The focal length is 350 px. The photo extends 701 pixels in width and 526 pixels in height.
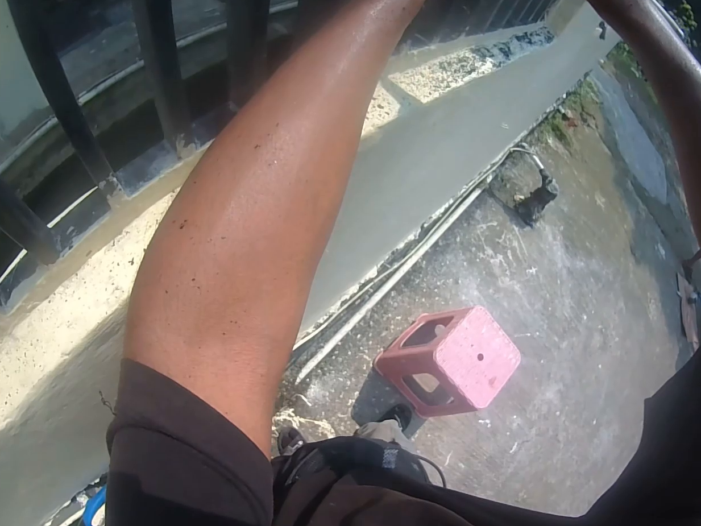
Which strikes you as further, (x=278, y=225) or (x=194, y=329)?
(x=278, y=225)

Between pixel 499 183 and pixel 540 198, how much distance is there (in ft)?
0.955

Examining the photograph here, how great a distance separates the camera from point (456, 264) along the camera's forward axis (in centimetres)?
176.0

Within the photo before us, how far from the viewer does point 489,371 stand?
1.103 metres

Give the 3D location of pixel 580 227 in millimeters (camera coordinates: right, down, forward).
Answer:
(1647, -277, 2122)

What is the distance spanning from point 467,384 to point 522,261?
3.527 feet

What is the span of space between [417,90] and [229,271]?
1.098 feet

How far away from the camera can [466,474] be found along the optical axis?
1.397 metres

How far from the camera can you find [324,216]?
16.5 cm

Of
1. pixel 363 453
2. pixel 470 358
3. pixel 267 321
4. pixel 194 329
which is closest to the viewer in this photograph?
pixel 194 329

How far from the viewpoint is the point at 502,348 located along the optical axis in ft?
3.663

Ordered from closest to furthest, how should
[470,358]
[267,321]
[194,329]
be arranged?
[194,329], [267,321], [470,358]

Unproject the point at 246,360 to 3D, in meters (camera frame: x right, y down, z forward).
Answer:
(-0.043, 0.039, 0.136)

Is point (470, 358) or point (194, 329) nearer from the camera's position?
point (194, 329)

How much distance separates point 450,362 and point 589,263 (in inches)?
66.41

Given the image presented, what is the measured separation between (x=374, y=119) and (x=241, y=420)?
0.988 ft

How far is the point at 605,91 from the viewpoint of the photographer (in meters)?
2.899

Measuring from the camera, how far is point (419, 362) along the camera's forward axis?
114.4 cm

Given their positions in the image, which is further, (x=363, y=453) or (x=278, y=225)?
(x=363, y=453)

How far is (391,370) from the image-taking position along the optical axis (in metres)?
1.366

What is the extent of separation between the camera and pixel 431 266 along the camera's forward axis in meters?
1.722

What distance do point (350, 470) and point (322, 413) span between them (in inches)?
39.79

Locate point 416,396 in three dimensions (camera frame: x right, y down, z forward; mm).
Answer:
(282, 579, 1431)
